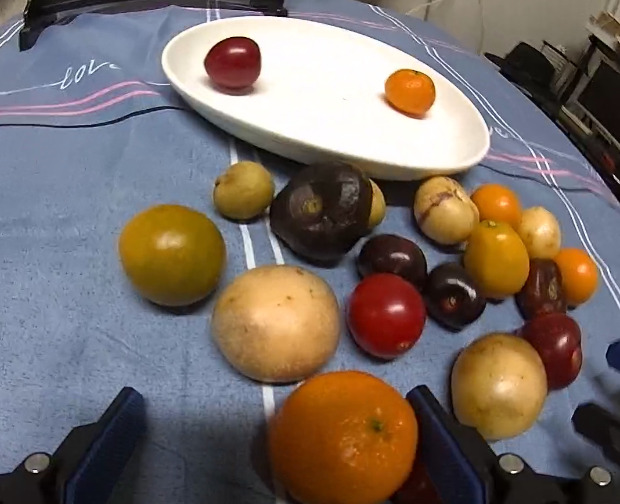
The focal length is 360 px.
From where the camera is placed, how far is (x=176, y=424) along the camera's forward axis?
0.340 ft

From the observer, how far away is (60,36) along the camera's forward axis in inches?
11.68

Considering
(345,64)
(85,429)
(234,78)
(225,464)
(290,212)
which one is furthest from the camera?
(345,64)

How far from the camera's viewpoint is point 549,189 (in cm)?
29.1

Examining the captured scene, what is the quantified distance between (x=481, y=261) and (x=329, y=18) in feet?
1.515

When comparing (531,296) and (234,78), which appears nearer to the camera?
(531,296)

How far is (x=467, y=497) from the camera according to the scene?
0.063 m

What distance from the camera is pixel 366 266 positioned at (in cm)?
15.4

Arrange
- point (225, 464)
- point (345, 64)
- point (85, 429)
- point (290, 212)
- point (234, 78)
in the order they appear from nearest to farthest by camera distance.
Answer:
1. point (85, 429)
2. point (225, 464)
3. point (290, 212)
4. point (234, 78)
5. point (345, 64)

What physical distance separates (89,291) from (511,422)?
0.580 ft

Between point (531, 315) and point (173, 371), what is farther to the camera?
point (531, 315)

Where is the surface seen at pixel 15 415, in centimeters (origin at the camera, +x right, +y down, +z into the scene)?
(-10.5, 5.6, 8.5)

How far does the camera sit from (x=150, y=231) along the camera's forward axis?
0.372ft

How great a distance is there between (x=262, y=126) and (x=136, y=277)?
0.314ft

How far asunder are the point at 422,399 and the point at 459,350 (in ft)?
0.202

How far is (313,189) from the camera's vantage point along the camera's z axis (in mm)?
155

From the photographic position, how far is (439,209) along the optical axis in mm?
179

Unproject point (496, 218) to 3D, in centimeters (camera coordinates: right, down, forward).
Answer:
(11.1, -2.2, 19.2)

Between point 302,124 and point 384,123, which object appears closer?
point 302,124

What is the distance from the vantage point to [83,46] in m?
0.273

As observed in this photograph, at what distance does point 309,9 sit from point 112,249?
528 mm

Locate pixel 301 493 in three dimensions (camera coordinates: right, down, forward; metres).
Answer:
(-0.001, 0.067, 0.084)

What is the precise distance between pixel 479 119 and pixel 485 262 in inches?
6.36
